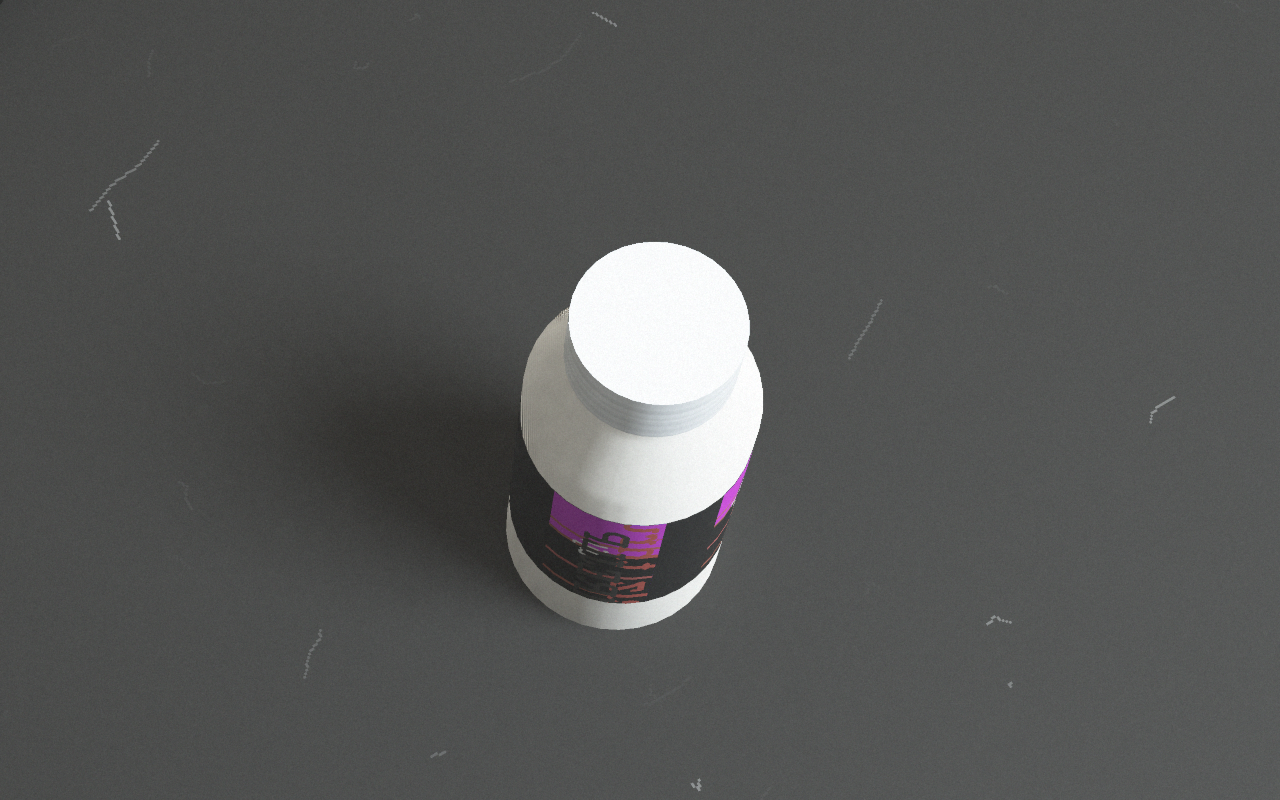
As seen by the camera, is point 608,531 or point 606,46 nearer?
point 608,531

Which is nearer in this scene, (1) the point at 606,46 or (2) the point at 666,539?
(2) the point at 666,539

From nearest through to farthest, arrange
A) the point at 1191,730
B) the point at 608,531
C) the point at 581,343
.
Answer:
the point at 581,343, the point at 608,531, the point at 1191,730

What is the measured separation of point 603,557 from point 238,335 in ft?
0.328

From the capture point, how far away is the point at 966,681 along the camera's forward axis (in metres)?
0.498

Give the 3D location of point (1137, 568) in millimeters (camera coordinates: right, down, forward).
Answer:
(100, 34, 511)

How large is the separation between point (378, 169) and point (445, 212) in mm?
17

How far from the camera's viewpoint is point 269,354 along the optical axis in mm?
513

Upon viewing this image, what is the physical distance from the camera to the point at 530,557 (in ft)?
1.586

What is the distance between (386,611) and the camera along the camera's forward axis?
49.3 centimetres

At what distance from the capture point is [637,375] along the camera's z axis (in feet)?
1.367

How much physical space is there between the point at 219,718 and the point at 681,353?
0.126 m

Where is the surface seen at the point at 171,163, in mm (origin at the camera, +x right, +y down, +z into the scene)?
(-97, -49, 529)

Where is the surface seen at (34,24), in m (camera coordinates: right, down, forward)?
(-0.128, -0.079, 0.540)

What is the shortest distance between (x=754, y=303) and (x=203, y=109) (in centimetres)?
12.2

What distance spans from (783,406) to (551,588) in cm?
6.6

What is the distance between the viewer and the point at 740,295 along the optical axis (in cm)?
42.4

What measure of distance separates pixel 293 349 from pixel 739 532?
0.097 meters

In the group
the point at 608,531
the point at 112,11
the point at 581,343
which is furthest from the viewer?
the point at 112,11

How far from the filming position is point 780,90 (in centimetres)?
55.0

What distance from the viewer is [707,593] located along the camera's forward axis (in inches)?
19.70

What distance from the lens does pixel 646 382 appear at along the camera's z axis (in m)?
0.416

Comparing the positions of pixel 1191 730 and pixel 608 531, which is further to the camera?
pixel 1191 730
